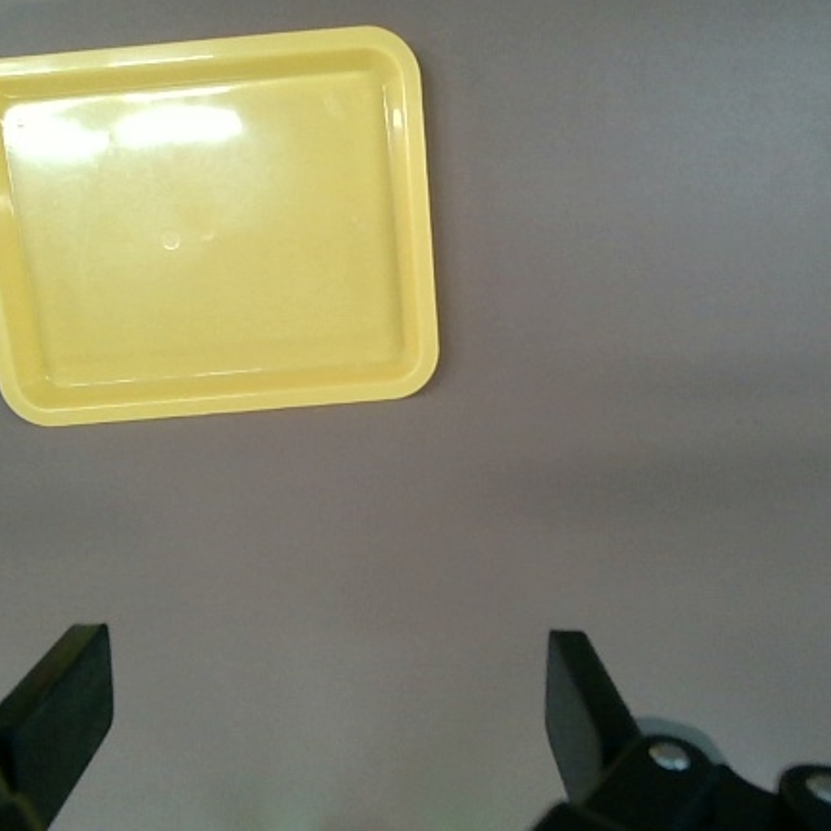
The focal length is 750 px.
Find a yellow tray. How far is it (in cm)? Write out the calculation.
Location: (198, 217)
Opposite edges: (179, 44), (211, 411)
Size in pixels = √((211 − 179)² + (411 − 44)²) = 368 px
True size ≈ 26.3 cm
Distance = focal length × true size / size in pixels = 750 × 26.3 / 368 = 53.6 cm
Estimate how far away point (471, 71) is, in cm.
53.9
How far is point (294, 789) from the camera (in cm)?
66.0
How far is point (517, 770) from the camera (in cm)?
65.5
